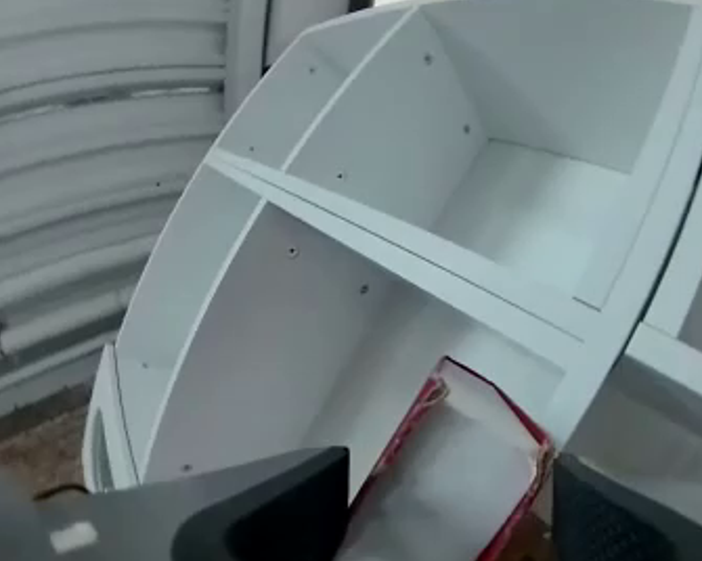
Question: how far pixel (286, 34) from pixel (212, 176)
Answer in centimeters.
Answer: About 102.1cm

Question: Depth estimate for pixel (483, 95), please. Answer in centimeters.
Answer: About 39.0cm

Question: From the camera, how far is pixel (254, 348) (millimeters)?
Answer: About 395mm

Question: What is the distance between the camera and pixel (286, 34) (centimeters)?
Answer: About 119.9cm

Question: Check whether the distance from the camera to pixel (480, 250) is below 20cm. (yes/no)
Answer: No

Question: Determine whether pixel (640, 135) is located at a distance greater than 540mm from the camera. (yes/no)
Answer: No

